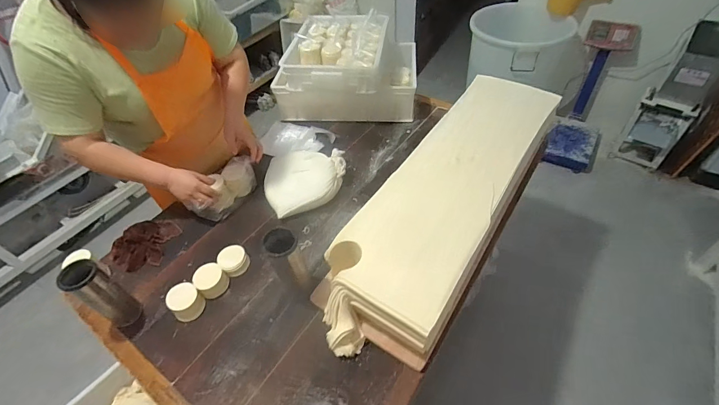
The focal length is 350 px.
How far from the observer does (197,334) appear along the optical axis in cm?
81.8

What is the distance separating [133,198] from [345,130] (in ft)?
5.556

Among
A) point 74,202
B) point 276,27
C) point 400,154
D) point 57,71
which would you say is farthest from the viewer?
point 276,27

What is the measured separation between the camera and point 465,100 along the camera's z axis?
114.5 centimetres

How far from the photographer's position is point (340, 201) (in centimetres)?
106.9

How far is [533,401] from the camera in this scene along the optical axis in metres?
1.422

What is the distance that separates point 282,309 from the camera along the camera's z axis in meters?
0.837

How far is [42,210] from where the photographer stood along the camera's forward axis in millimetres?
1941

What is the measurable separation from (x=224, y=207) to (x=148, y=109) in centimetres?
32.6

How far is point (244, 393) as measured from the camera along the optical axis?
28.76 inches

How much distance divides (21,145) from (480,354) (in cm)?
236.4

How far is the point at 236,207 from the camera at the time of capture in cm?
107.5

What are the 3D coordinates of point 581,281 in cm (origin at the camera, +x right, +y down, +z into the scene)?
(102.4, 36.5, 161.6)

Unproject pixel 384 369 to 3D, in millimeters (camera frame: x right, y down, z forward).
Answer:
(52, 352, 742)

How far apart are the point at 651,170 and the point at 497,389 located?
69.82 inches

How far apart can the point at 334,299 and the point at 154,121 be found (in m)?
0.689

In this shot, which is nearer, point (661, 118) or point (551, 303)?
point (551, 303)

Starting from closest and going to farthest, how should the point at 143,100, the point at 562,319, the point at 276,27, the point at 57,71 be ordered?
the point at 57,71, the point at 143,100, the point at 562,319, the point at 276,27

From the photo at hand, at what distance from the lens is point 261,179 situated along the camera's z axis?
1125 millimetres

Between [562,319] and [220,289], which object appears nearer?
[220,289]

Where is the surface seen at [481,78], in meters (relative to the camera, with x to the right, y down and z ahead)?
(0.423, -0.428, 1.214)

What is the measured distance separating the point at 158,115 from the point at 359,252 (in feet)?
2.201

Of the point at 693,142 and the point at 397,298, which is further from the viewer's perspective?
the point at 693,142
